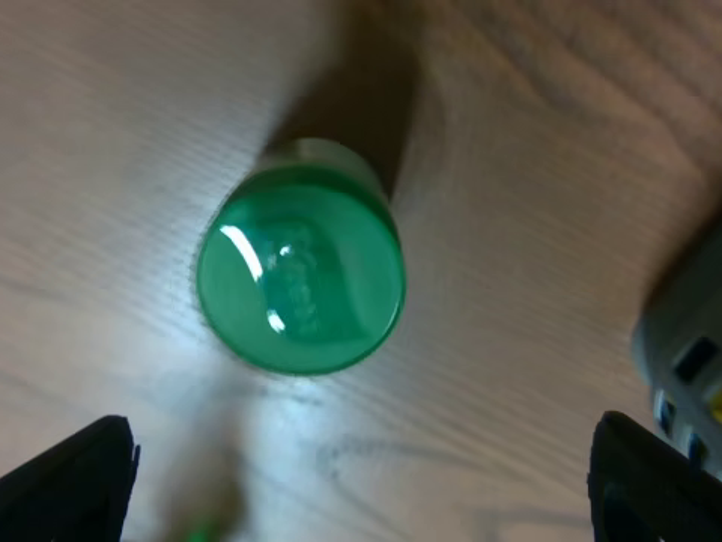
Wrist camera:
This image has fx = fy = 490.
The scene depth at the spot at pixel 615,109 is 216 millimetres.
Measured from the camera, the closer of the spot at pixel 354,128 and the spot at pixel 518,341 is the spot at pixel 354,128.
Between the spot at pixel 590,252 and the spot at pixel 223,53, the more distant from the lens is the spot at pixel 590,252.
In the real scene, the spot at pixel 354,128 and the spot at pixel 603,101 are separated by 106 millimetres, point to point.
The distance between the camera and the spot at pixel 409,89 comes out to 208 millimetres.
